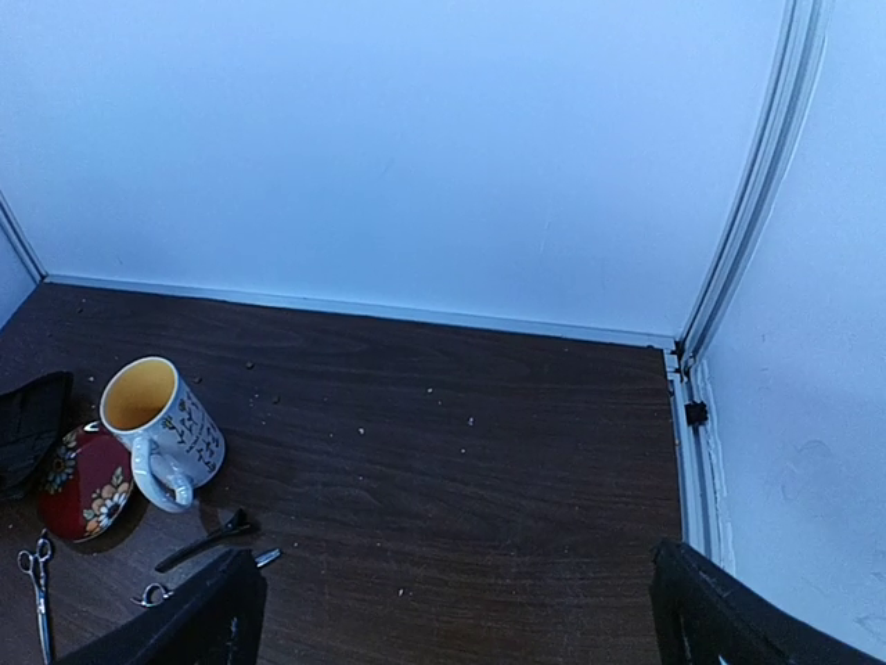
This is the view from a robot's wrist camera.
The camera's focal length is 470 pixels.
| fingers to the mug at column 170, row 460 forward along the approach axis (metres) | 0.23 |
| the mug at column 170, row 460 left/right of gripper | left |
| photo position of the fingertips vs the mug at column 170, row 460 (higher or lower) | lower |
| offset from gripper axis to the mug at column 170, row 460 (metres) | 0.26 left; 0.17 down |
